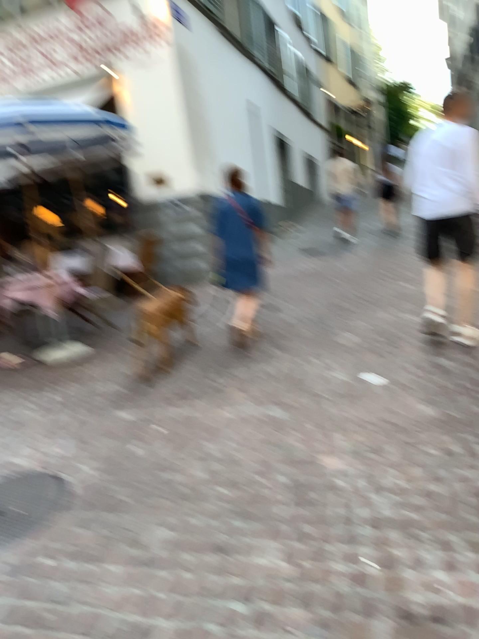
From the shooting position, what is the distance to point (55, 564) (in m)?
2.11

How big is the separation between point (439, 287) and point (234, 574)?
284 cm

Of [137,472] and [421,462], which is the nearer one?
[421,462]

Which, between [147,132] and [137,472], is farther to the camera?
[147,132]

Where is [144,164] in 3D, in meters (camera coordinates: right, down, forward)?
(-0.79, -1.24, 4.47)

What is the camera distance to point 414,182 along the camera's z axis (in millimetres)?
3912

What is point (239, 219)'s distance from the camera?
4.58 metres

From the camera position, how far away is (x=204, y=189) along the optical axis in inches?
191

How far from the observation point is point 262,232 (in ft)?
15.6

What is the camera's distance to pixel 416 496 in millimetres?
2277

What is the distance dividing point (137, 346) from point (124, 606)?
2.39 meters

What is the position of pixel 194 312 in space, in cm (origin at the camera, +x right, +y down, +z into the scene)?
(-41, 0, 496)

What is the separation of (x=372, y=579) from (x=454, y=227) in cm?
288

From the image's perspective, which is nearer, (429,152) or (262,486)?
(262,486)

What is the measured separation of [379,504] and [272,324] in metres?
2.50

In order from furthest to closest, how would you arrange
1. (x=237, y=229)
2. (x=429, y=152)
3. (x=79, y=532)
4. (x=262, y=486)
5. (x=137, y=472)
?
(x=237, y=229), (x=429, y=152), (x=137, y=472), (x=262, y=486), (x=79, y=532)

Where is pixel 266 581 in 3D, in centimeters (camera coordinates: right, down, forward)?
(10, 96, 190)

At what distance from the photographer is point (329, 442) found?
2826 mm

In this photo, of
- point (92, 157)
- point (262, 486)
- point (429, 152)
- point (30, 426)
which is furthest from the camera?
point (92, 157)

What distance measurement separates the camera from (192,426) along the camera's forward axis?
3.22 metres

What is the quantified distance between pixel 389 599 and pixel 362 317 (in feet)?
9.66

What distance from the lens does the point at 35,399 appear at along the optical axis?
3.76 metres

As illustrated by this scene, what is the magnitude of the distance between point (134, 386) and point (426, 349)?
2158 mm
